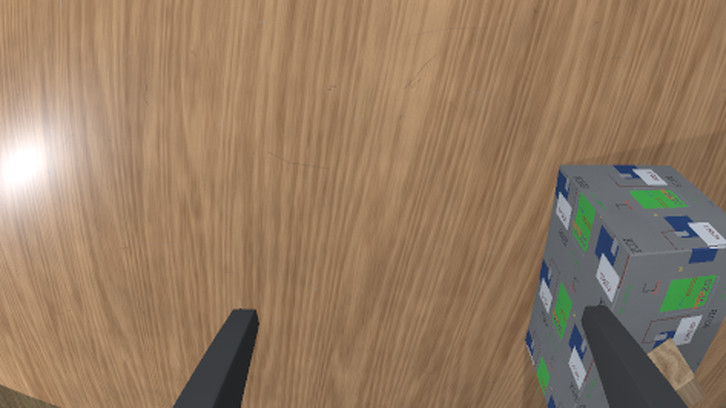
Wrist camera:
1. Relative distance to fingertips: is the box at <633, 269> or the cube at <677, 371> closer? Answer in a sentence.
Given the box at <633, 269> and the cube at <677, 371>, the closer one to the gripper is the box.
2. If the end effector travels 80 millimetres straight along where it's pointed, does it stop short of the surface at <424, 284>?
Yes
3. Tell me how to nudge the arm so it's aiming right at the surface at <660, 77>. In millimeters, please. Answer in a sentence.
To aim the arm at the surface at <660, 77>, jog it 160 millimetres to the right and 40 millimetres up.
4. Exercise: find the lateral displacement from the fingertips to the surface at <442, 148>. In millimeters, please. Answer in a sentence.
The sideways correction needed to align the end effector with the surface at <442, 148> is 21 millimetres to the right.
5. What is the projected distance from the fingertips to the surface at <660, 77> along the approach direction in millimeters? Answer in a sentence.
The forward distance from the fingertips along the gripper's axis to the surface at <660, 77> is 159 millimetres.
